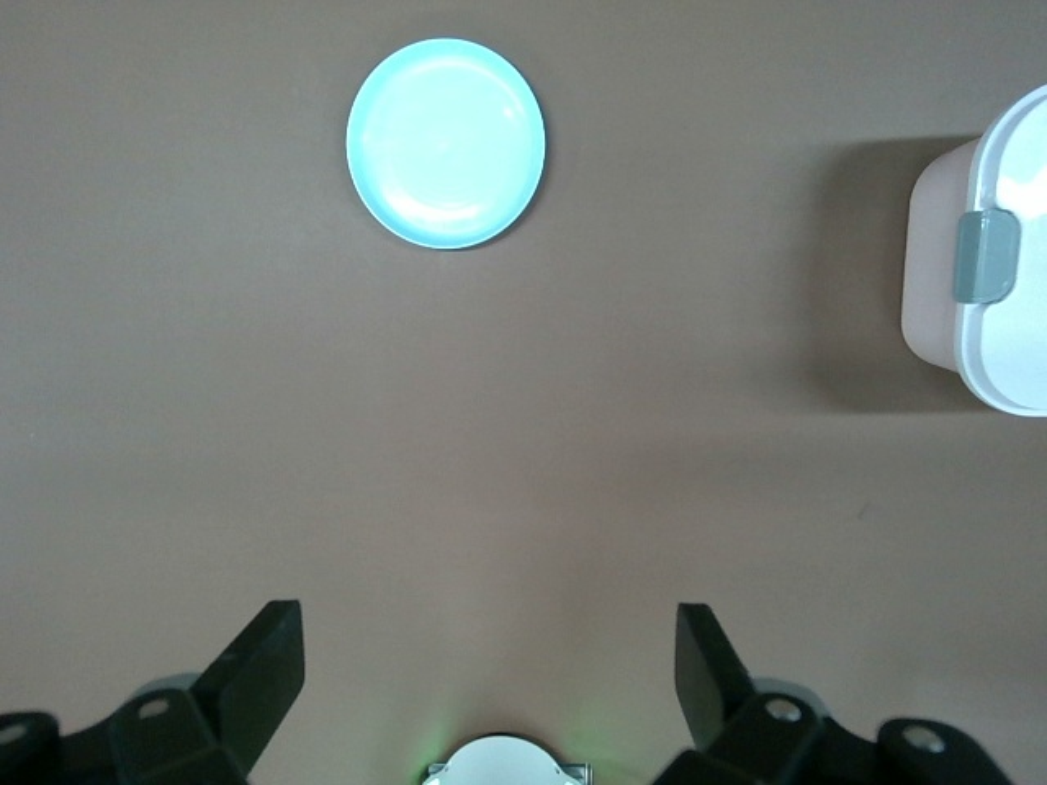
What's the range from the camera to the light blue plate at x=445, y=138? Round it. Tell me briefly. The light blue plate at x=445, y=138 is at a depth of 59 centimeters.
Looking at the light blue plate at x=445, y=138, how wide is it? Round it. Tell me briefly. The real width of the light blue plate at x=445, y=138 is roughly 18 centimeters.
